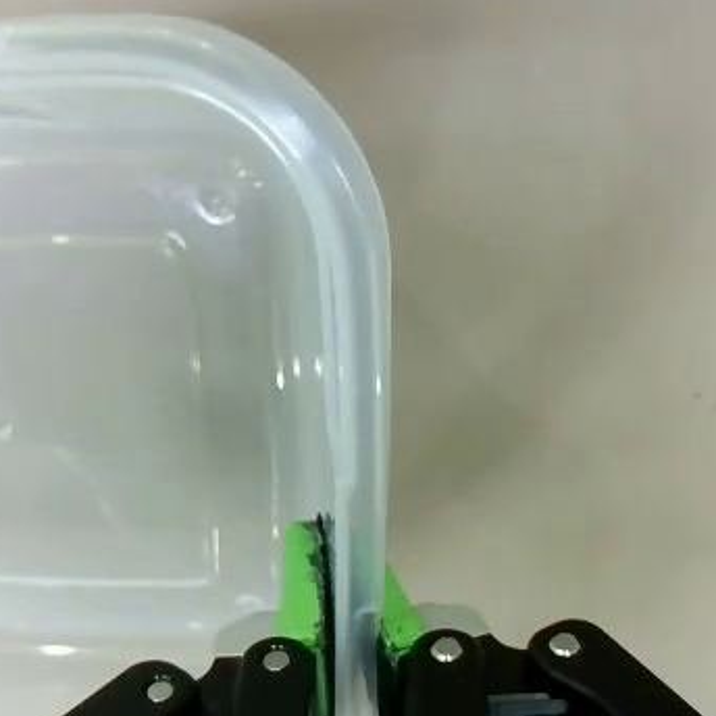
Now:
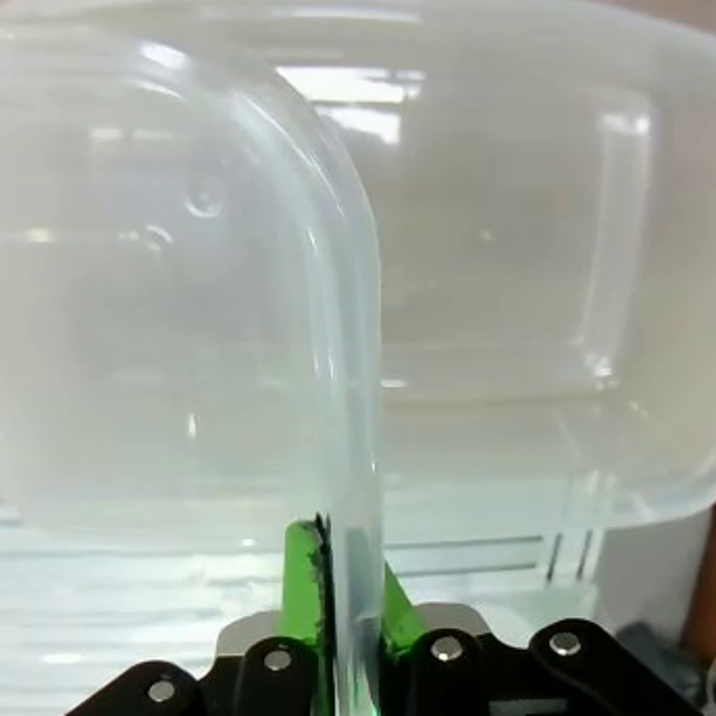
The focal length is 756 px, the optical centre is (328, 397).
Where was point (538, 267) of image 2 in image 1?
out of view
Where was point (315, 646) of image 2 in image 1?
on the gripper
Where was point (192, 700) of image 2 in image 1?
on the gripper
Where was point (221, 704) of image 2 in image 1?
on the gripper
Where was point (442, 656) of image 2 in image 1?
on the gripper
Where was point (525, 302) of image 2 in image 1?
out of view
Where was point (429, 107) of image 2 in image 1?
out of view
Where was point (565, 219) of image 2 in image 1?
out of view
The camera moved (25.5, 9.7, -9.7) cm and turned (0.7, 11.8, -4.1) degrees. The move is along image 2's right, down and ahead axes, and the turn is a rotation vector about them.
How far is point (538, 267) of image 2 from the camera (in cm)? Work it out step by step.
Same point in image 1: out of view, so can't triangulate
Estimated depth: about 37.2 cm
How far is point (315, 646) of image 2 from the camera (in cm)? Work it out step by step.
Same point in image 1: it moves with the camera, so can't triangulate
Estimated depth: about 11.1 cm
